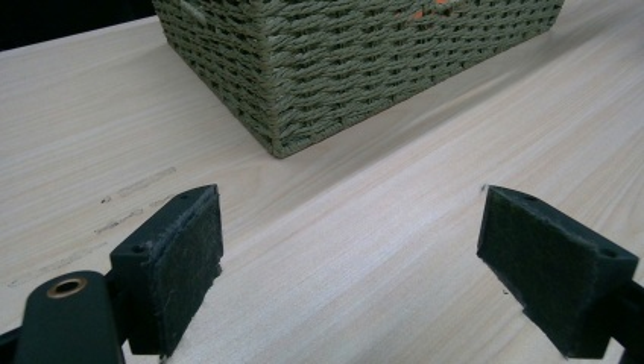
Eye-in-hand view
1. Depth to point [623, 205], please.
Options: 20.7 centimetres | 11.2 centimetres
20.7 centimetres
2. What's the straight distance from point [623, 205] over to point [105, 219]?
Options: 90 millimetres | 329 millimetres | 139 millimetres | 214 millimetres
329 millimetres
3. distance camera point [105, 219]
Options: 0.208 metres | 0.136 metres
0.208 metres
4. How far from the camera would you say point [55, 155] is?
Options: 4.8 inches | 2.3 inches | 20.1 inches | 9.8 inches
9.8 inches
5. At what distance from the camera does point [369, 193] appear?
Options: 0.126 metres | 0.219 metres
0.219 metres
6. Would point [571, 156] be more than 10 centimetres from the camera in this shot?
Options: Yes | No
Yes
